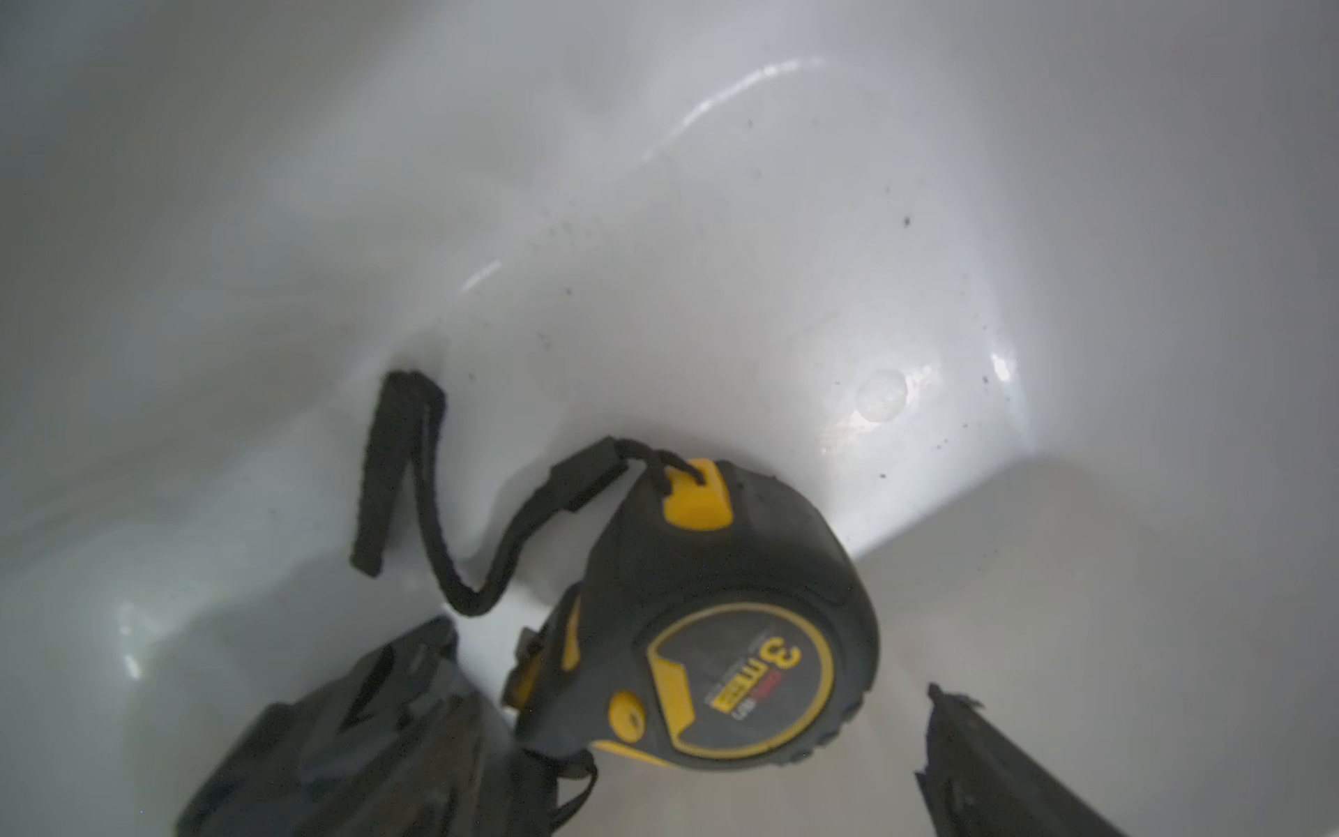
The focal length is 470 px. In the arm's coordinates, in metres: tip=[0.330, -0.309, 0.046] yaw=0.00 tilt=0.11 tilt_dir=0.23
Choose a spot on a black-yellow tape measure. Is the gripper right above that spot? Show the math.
Black-yellow tape measure: pixel (724, 637)
Where the gripper would land: (686, 709)
Gap right in the image ≈ 0.007 m
Gap up in the image ≈ 0.022 m
Image right, in the arm's axes = (cos(yaw), sin(yaw)) = (cos(0.00), sin(0.00)) = (1.000, 0.000)
Image up, in the arm's axes = (-sin(yaw), cos(yaw)) = (0.000, 1.000)
Move = gap right * image right + gap up * image up = 0.007 * (1.000, 0.000) + 0.022 * (0.000, 1.000) = (0.007, 0.022) m
Target = tip + move = (0.330, -0.309) + (0.007, 0.022) = (0.337, -0.287) m
Distance to move = sqrt(0.007^2 + 0.022^2) = 0.023 m
Lined up (within 0.02 m)? 0.023 >= 0.02, so no
